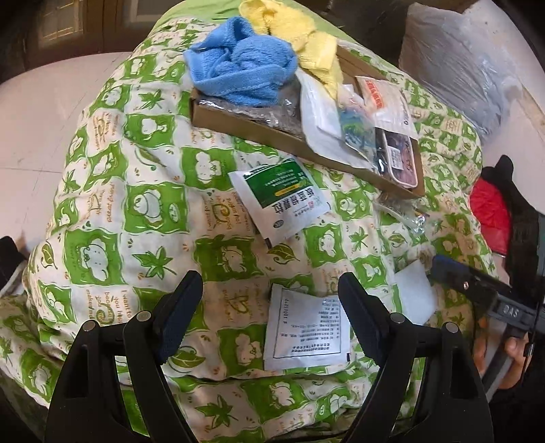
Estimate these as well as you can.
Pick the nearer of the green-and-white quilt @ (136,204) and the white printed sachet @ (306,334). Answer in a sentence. I'd say the green-and-white quilt.
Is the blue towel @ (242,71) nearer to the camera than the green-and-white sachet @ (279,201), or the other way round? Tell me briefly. Should be the blue towel.
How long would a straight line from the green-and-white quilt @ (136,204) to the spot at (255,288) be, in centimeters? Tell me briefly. Roughly 10 centimetres.
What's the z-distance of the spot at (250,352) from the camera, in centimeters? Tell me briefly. Looks like 13 centimetres.
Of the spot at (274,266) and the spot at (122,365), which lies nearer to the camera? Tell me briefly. Should be the spot at (122,365).
